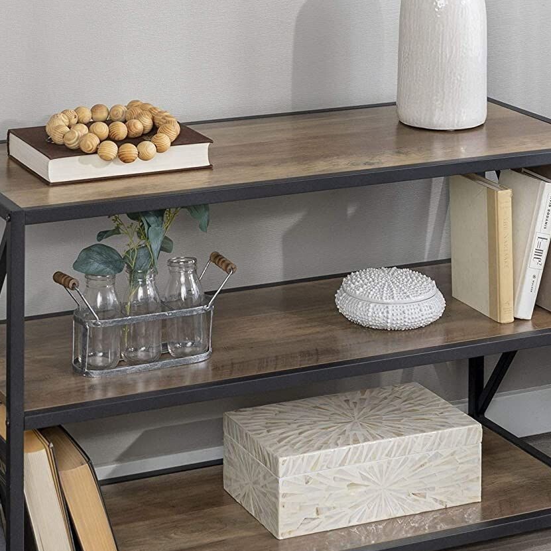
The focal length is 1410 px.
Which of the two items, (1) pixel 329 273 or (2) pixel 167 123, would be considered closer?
(2) pixel 167 123

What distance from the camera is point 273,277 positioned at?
268cm

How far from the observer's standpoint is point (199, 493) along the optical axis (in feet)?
8.42

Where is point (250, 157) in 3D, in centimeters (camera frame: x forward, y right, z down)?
(226, -4, -19)

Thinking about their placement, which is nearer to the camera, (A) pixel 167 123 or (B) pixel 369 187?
(A) pixel 167 123

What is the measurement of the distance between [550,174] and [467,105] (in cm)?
20

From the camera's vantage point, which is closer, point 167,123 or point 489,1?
point 167,123

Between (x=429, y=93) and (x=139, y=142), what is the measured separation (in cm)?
54

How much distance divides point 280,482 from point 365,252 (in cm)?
58

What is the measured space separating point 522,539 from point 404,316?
50 centimetres

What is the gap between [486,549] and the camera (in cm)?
253

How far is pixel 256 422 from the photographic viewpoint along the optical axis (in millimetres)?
2497

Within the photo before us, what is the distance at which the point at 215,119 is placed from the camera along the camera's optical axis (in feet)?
8.38

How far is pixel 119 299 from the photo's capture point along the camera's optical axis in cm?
242

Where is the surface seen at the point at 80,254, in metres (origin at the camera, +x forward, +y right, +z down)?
(2.23, -0.31, -0.03)

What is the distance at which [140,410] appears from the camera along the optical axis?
216 centimetres

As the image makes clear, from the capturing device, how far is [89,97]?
2450 millimetres

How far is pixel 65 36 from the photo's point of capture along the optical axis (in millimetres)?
2404

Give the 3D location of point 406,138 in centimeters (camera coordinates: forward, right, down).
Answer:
(239, 22, -23)

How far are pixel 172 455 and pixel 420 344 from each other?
60cm

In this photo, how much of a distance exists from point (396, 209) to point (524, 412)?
0.56 metres
